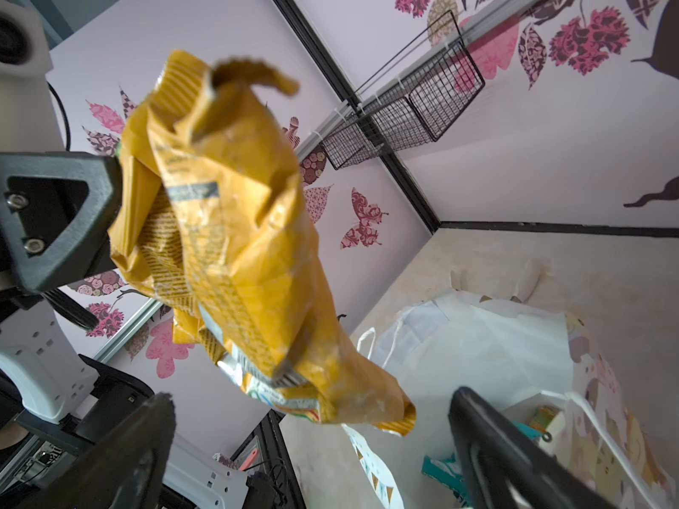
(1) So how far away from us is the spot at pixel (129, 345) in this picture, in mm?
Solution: about 646 mm
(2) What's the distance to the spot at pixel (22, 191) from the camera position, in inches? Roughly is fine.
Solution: about 5 in
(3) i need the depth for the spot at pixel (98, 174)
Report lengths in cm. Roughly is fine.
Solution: about 11 cm
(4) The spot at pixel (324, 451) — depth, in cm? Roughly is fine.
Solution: about 61 cm
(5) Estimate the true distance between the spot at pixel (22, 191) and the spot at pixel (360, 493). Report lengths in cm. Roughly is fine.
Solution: about 59 cm
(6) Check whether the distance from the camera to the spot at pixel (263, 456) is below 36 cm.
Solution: no
